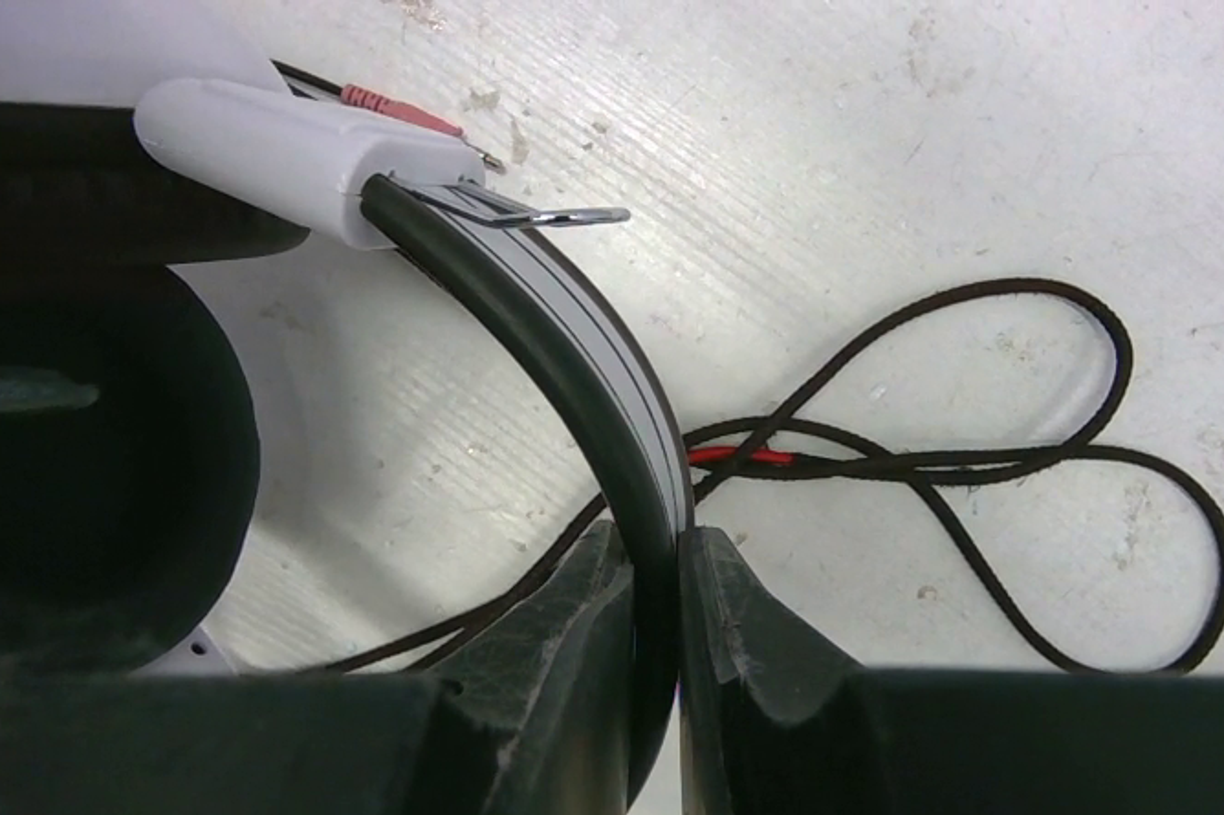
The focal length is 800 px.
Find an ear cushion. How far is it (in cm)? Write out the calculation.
Location: (32, 182)
Edges: (103, 108), (103, 262)
Size in the image = 262 - 108 = 154 px
Real size ≈ 2.4 cm
Distance from the camera = focal length · real size / size in the image = 800 · 2.4 / 154 = 12.5 cm
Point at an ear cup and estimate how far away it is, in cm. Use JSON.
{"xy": [74, 511], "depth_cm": 16.4}
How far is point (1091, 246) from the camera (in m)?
0.24
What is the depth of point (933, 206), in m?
0.24
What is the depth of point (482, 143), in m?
0.23
